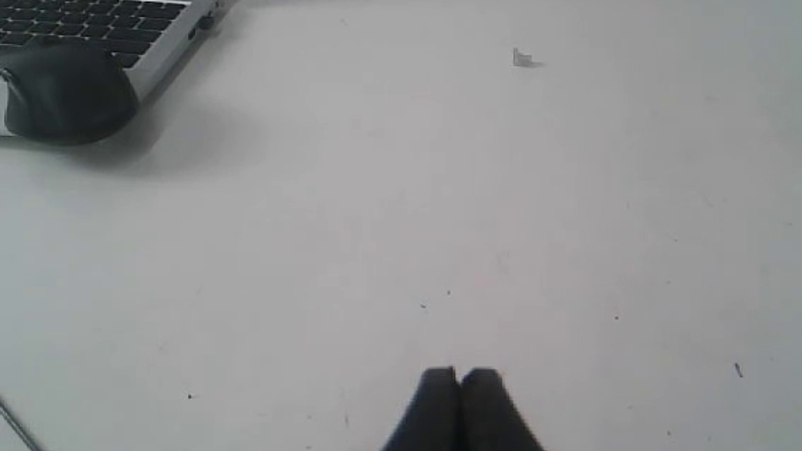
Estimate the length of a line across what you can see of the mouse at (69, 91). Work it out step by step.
Real span ≈ 5.6 cm
Endpoints: (65, 43), (75, 144)
Span in the image = sqrt((75 - 65)^2 + (144 - 43)^2) = 101 px
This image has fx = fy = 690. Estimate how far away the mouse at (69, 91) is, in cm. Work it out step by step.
Distance from the camera = focal length * real span / span in the image = 690 * 5.6 / 101 = 38.3 cm
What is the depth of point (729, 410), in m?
0.279
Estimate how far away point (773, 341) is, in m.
0.310
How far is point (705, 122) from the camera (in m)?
0.458
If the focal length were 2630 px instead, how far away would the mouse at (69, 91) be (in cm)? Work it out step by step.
Distance from the camera = focal length * real span / span in the image = 2630 * 5.6 / 101 = 145.8 cm
